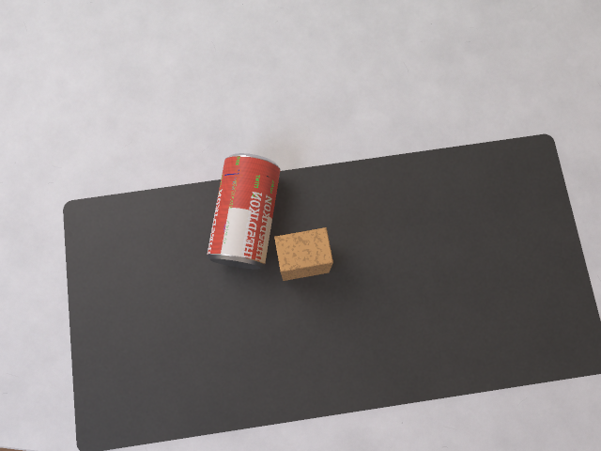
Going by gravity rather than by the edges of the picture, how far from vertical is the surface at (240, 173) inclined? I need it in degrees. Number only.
78
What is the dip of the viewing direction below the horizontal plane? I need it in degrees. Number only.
78
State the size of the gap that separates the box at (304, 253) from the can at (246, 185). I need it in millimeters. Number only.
10
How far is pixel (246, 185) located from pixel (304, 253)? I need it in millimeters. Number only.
104
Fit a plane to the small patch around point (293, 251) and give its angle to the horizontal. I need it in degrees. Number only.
0
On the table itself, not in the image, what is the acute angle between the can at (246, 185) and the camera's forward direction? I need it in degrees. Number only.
8
